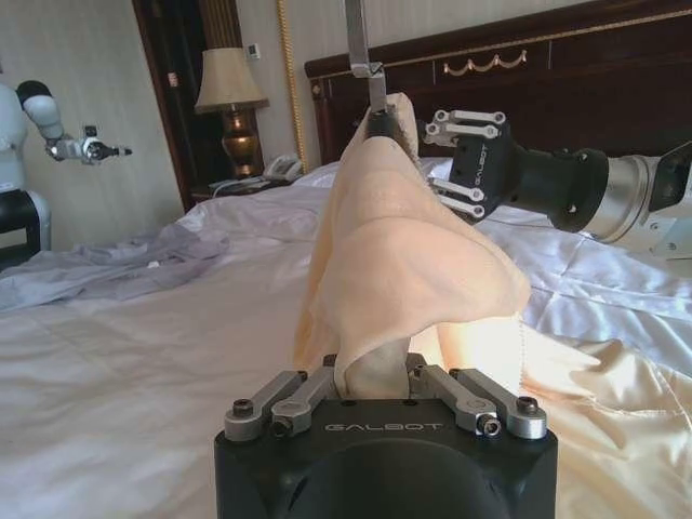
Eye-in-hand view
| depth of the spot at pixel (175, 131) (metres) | 3.47 |
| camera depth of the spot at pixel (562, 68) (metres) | 1.57 |
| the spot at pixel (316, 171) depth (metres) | 2.07 |
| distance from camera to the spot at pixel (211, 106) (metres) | 2.38 |
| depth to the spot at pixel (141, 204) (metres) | 3.44 |
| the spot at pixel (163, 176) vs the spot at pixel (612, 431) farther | spot at pixel (163, 176) |
